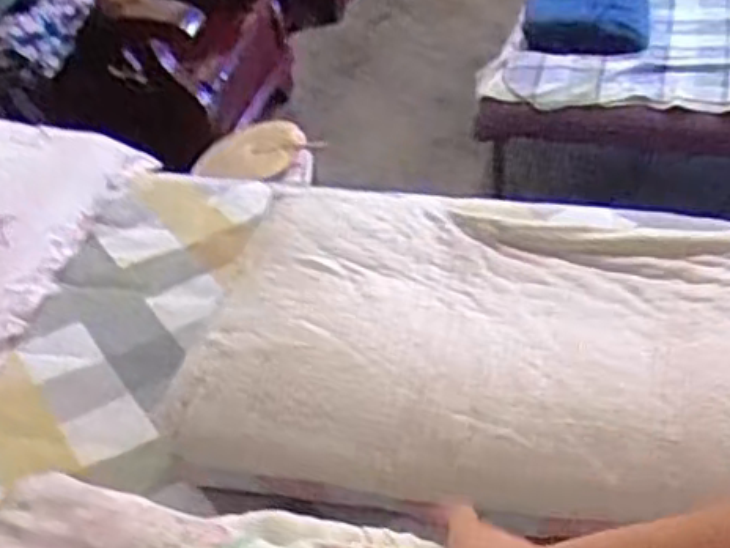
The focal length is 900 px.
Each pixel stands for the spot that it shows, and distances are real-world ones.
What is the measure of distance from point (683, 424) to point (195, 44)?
1.774 meters

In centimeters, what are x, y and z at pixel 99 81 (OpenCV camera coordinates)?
(-60.6, -43.6, 223.4)

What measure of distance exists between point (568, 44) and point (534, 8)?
0.634 ft

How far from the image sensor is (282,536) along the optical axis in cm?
61.9

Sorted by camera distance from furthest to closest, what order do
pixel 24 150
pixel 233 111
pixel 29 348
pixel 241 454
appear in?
pixel 233 111, pixel 24 150, pixel 29 348, pixel 241 454

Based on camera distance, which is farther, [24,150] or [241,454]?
[24,150]

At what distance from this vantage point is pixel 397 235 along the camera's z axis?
4.301 feet

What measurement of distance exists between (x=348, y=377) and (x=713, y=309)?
0.469 metres

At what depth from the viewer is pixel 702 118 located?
6.798 ft

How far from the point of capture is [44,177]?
1729mm

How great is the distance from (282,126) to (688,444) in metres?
1.638

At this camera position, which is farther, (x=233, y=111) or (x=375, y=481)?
(x=233, y=111)

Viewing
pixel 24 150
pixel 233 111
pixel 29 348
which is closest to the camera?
pixel 29 348

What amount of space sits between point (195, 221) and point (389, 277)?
1.878 ft

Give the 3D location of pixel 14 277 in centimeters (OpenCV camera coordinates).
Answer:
(-57.1, 1.3, 155.7)

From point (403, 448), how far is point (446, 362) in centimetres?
13.2

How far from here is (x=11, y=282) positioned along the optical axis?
1548mm

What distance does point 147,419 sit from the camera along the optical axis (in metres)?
1.316

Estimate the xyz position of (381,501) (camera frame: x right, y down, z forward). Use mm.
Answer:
(21, 277, 1079)

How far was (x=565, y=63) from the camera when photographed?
2.241 meters

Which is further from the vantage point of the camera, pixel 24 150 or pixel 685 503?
pixel 24 150

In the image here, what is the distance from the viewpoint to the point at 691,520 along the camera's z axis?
0.487 meters

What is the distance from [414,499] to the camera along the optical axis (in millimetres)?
1046
